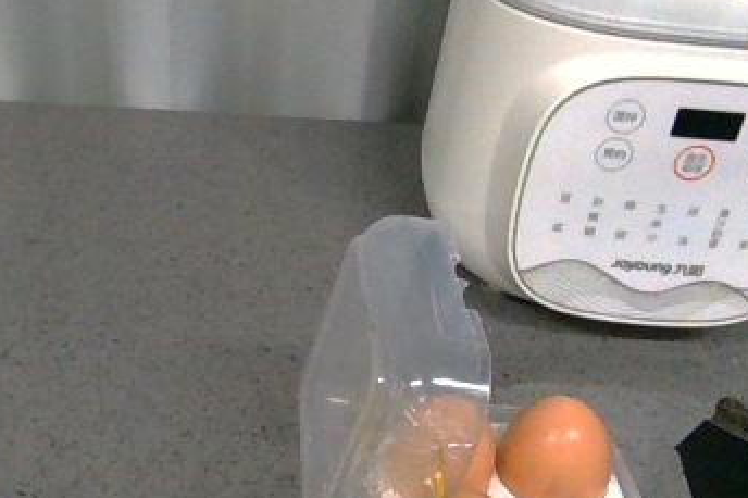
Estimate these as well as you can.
Prompt: Is the egg seen at (553, 451) left or right of the gripper, and by how much? Round it.
Response: 4 inches to the right or so.

Prompt: How far ahead of the fingertips, in the direction they point, is the egg seen at (553, 451)? Round it.
Response: That'd be 6 inches.

